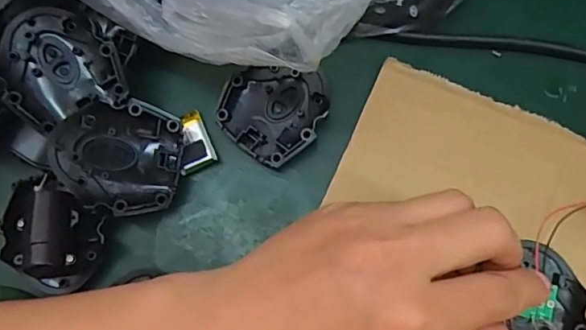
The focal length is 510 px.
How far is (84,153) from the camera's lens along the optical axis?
26.0cm

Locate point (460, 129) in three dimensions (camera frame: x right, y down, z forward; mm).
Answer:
(88, -19, 266)

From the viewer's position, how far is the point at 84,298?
220 millimetres

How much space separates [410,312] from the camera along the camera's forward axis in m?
0.17

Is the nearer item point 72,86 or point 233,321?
point 233,321

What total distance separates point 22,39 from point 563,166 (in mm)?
282

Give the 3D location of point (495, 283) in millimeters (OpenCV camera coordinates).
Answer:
(79, 46, 198)

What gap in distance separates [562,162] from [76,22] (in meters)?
0.26

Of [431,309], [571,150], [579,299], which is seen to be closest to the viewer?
[431,309]

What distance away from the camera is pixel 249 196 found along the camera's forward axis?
0.28 m

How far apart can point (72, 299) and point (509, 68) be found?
0.25 metres

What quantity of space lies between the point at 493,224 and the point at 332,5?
0.10 meters

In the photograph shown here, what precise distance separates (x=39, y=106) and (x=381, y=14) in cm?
18.3

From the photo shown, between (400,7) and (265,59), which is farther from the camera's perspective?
(400,7)

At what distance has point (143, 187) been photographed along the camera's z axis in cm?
26.5

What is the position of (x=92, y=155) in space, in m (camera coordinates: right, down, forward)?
(-0.101, -0.005, 0.261)

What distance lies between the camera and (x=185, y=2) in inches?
8.61

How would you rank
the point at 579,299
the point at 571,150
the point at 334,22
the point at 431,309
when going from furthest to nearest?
1. the point at 571,150
2. the point at 579,299
3. the point at 334,22
4. the point at 431,309

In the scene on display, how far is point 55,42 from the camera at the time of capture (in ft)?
0.88

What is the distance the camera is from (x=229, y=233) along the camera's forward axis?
0.887ft

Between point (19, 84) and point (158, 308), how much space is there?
13.6 cm

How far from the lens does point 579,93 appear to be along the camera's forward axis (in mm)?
279
